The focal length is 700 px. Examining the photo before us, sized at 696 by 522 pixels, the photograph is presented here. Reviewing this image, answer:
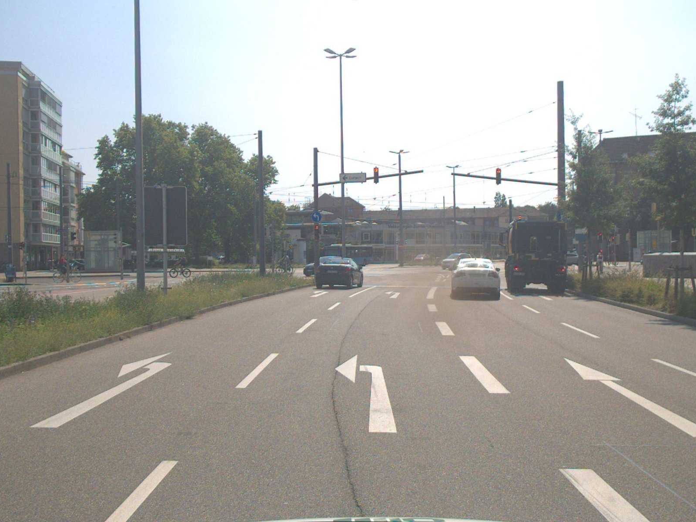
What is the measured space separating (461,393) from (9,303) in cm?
823

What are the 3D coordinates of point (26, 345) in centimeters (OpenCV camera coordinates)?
(-437, 109, 958)

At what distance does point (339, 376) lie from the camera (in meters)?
9.09

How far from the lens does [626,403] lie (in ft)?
24.9

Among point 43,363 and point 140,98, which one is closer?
point 43,363

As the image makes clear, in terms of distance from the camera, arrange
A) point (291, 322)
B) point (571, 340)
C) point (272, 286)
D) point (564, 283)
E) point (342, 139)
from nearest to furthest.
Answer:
point (571, 340), point (291, 322), point (272, 286), point (564, 283), point (342, 139)

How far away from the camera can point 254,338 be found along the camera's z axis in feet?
43.1

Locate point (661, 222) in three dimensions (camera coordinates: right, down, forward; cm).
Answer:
(880, -102, 1965)

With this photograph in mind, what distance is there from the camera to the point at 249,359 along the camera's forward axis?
10.3 metres

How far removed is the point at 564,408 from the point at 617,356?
14.8ft

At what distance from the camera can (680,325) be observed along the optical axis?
53.8 feet

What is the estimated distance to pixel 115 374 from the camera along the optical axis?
9.20m

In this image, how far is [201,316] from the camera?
17529mm

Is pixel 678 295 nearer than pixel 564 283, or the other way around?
pixel 678 295

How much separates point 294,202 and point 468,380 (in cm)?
3143

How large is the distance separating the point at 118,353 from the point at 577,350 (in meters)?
7.58

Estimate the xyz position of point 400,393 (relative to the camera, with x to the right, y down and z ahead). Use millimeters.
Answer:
(609, 1455, 8136)

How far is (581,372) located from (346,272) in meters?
23.0

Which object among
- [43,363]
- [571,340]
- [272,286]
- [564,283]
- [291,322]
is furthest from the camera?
[564,283]

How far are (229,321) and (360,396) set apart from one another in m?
8.90

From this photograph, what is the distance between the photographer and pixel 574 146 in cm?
3117

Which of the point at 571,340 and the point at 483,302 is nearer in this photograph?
the point at 571,340

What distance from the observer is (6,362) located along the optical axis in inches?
356
